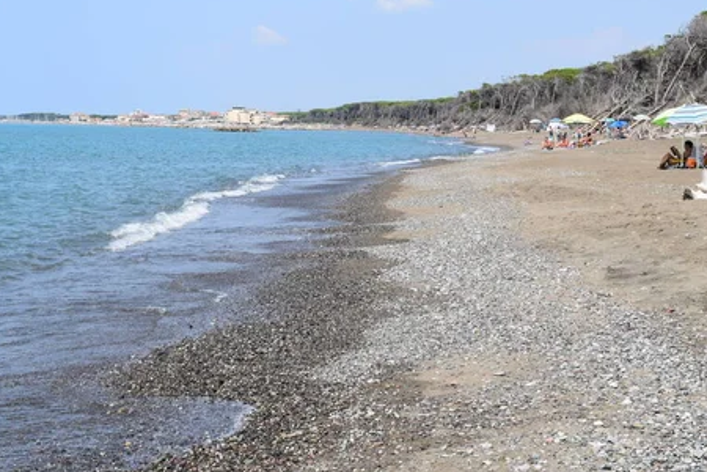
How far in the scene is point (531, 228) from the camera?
21.8 metres

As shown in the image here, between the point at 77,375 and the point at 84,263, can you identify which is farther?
the point at 84,263

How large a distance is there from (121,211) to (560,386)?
28.2 metres

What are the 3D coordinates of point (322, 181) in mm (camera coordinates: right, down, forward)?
(-1901, -3358, 48880)

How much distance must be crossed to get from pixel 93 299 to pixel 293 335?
5757 millimetres

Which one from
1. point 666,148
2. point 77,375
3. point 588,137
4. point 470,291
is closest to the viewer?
point 77,375

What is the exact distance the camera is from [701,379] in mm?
9129

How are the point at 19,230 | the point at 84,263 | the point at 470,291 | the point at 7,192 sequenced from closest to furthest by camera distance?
the point at 470,291, the point at 84,263, the point at 19,230, the point at 7,192

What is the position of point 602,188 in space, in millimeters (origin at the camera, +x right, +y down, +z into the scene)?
(8995, -1733, 28713)

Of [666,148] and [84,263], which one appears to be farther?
[666,148]

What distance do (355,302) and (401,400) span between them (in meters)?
5.68

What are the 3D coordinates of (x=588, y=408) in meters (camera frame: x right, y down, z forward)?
(2.48, 1.82, 8.42)

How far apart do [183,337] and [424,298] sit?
452 centimetres

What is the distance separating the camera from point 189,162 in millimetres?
75164

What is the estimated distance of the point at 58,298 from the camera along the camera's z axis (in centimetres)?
1686

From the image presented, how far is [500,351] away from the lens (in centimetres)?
1094

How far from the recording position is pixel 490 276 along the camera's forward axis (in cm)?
1606

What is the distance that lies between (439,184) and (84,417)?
104ft

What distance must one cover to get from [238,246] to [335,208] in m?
9.68

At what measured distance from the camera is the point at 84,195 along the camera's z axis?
4151cm

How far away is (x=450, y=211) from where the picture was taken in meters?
28.3

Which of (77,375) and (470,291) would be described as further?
(470,291)

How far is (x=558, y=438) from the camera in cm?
758
